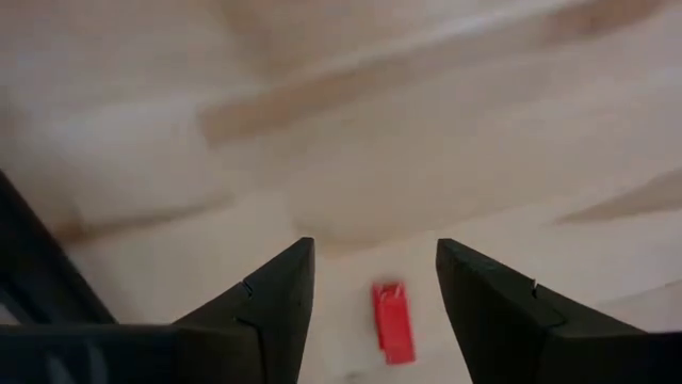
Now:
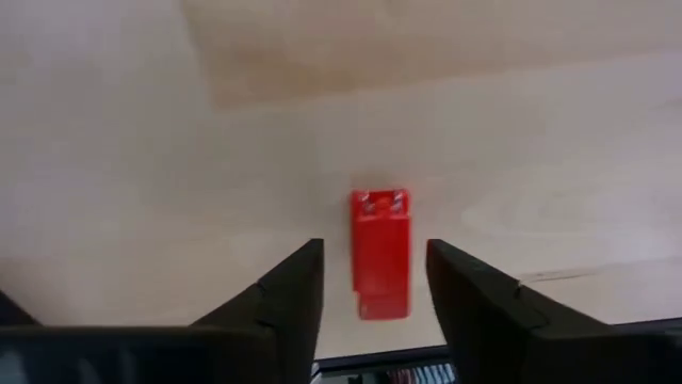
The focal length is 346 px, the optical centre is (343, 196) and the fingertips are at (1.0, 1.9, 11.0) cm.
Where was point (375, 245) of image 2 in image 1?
[389, 317]
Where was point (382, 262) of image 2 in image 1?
[395, 328]
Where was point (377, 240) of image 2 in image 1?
[390, 314]
